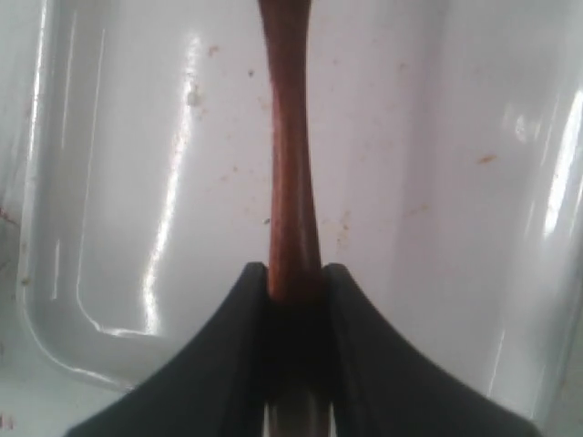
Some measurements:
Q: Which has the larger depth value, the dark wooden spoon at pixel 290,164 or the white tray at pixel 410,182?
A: The white tray is farther.
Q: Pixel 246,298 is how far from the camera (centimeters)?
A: Estimated at 10.0 cm.
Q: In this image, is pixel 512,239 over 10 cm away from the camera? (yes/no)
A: yes
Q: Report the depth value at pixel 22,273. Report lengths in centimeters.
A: That's 19.9 cm.
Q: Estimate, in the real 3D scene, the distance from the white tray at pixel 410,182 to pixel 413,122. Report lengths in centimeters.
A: Best guess: 2.2 cm.
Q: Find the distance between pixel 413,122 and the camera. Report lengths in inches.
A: That's 6.6 in.
